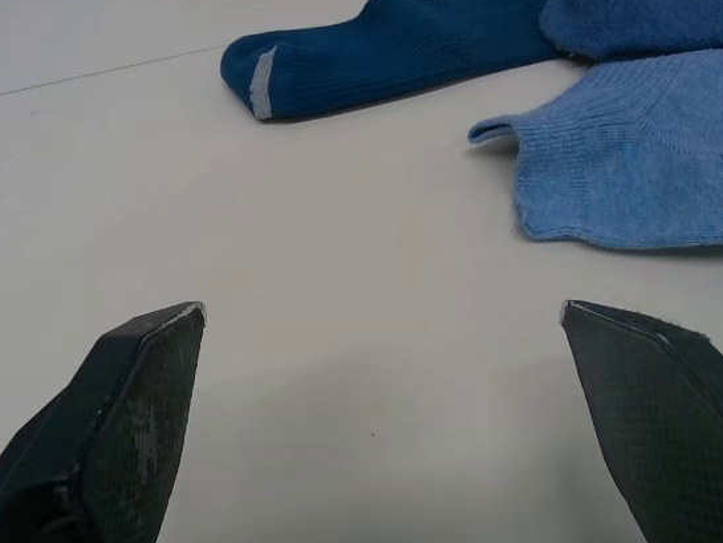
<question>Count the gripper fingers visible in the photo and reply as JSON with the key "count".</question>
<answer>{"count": 2}</answer>
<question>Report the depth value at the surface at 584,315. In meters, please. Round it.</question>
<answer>0.09</answer>
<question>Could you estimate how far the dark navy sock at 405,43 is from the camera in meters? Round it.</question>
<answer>0.22</answer>
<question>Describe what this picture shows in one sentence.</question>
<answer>Blue socks in different shades lie on a pale surface near the top right, with two dark gripper fingers reaching in from the lower corners.</answer>
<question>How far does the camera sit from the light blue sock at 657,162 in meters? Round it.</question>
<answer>0.15</answer>
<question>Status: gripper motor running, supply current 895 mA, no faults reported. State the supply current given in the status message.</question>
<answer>The supply current is 895 mA.</answer>
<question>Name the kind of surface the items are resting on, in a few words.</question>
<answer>A smooth, off-white flat surface</answer>
